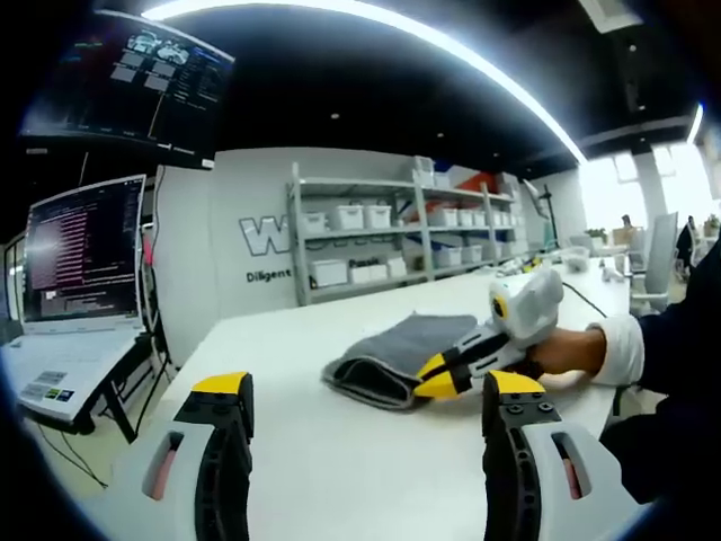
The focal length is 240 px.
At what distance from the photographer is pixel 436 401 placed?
263 millimetres

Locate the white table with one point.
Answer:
(338, 473)

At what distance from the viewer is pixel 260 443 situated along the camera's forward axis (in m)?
0.20

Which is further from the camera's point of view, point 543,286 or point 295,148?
point 295,148

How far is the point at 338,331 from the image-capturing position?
641 mm

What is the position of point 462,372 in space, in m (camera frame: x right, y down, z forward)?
(0.105, 0.112, 0.224)

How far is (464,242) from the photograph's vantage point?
13.505ft

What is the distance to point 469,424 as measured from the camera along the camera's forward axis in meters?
0.20

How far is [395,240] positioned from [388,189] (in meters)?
0.80

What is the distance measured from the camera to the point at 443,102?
240.1 centimetres

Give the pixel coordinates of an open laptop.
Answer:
(78, 265)

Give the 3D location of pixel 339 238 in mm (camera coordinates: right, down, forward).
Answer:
(-333, -387, 3091)

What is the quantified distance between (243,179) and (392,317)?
2745 millimetres

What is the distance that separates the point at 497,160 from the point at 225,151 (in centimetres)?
501.3

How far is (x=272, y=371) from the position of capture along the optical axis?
1.323ft

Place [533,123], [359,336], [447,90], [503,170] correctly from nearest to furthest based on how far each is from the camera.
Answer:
1. [359,336]
2. [447,90]
3. [533,123]
4. [503,170]

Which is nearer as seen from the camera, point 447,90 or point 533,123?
point 447,90

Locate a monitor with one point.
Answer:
(135, 73)

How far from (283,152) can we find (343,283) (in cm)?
192.9

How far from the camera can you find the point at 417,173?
286.4 centimetres

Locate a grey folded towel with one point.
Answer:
(389,353)
